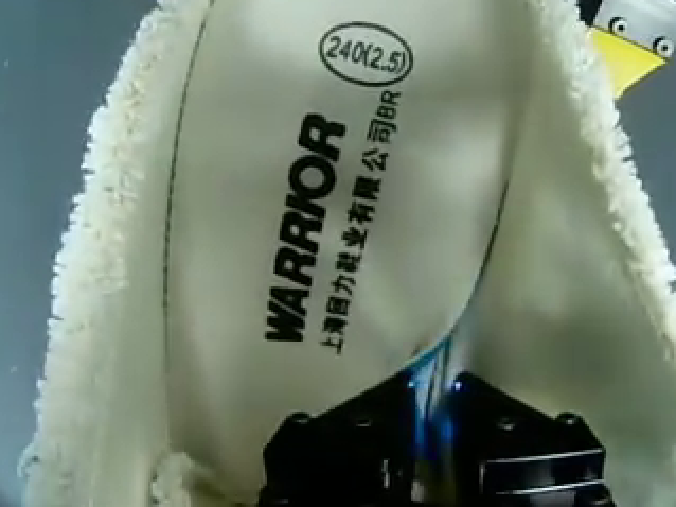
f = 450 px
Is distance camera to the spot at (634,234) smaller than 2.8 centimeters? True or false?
false
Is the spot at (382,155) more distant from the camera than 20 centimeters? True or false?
false
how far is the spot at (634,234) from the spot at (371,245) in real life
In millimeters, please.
52 millimeters
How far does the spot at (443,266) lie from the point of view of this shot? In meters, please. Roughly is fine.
0.09 meters
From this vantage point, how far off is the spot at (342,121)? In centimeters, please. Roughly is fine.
8 centimeters
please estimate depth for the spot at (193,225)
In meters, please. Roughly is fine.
0.09 meters
